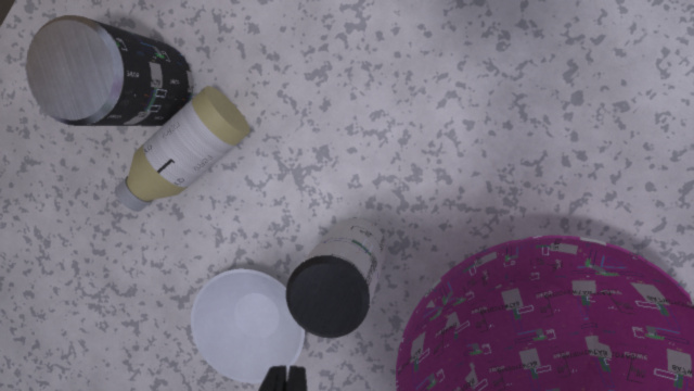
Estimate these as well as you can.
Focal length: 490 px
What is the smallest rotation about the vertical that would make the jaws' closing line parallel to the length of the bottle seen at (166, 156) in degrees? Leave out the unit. 40
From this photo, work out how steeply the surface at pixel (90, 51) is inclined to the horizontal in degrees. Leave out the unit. 0
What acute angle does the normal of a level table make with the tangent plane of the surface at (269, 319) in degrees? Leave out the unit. 90
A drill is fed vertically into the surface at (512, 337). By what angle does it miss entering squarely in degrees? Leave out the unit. 0
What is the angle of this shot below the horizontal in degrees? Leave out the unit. 78
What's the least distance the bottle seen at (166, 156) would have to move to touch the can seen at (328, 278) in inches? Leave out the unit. 4
